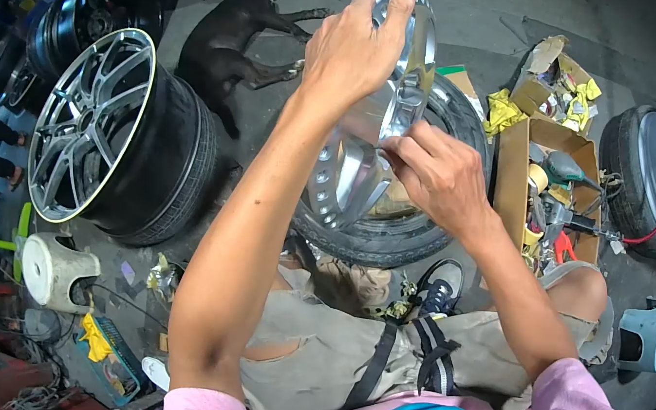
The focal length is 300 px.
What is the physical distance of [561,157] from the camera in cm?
61.8

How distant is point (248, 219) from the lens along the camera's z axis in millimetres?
202

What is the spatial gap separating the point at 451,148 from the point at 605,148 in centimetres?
90.7

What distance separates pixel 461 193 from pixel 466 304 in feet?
1.84

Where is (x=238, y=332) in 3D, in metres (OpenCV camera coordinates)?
(-0.074, 0.104, 0.222)

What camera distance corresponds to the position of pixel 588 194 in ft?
2.07

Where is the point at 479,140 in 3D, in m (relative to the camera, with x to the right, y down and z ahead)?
(0.360, -0.152, 0.639)

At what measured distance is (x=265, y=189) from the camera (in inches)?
8.01

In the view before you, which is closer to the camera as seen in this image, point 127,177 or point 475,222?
point 475,222

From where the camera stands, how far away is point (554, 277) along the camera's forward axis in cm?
39.3

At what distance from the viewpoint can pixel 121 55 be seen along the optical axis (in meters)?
0.60

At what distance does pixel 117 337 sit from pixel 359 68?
3.599 feet

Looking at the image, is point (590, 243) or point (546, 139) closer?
point (590, 243)

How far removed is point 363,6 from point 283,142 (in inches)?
5.81

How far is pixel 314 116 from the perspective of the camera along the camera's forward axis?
0.667 feet

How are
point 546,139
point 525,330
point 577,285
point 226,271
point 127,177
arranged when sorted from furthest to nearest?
point 546,139 > point 127,177 > point 577,285 > point 525,330 > point 226,271

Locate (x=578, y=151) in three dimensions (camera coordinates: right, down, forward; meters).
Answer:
(0.747, -0.153, 0.650)

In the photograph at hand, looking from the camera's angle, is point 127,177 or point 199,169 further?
point 199,169

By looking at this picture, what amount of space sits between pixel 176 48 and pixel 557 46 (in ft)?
4.69

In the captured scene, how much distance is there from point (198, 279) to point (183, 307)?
0.093 feet

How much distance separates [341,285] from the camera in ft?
2.25

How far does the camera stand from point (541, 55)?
26.67 inches

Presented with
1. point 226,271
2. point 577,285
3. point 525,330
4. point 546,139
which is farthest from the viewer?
point 546,139
